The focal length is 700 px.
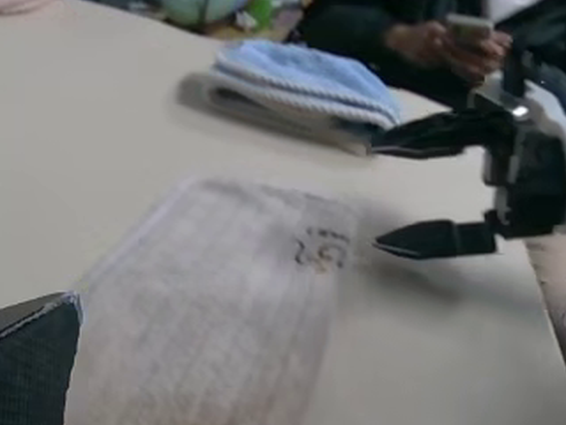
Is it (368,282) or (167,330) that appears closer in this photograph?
(167,330)

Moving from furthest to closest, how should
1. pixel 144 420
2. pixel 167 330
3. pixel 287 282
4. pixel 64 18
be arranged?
1. pixel 64 18
2. pixel 287 282
3. pixel 167 330
4. pixel 144 420

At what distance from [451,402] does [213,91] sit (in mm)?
366

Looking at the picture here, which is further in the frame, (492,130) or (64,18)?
(64,18)

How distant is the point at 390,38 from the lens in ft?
4.00

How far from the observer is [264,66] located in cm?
60.4

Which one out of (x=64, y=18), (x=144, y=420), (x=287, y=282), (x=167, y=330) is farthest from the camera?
(x=64, y=18)

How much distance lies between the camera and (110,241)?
1.202 feet

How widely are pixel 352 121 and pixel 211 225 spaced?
0.23 meters

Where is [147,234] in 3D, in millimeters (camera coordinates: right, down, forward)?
(-74, 12, 379)

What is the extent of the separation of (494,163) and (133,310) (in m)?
0.22

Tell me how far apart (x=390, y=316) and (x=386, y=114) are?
26.9 centimetres

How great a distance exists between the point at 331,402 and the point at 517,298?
0.612ft

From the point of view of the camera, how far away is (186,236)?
0.39 m

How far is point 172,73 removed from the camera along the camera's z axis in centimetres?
66.3

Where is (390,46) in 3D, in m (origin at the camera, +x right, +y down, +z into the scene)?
(0.181, -0.280, 1.210)

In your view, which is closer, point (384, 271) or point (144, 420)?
point (144, 420)

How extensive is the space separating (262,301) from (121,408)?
11.1cm

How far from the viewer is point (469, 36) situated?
101.4cm

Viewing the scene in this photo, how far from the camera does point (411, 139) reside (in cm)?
40.8

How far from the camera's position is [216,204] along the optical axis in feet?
1.43

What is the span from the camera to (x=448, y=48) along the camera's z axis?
42.63 inches

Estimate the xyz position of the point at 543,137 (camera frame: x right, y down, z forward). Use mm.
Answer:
(138, -39, 375)
